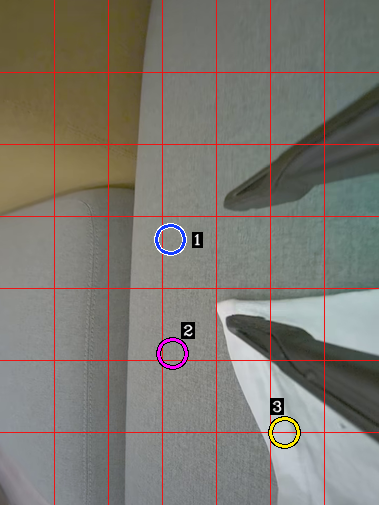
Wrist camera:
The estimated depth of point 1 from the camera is 241 millimetres.
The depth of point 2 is 228 millimetres.
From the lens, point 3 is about 154 millimetres away.
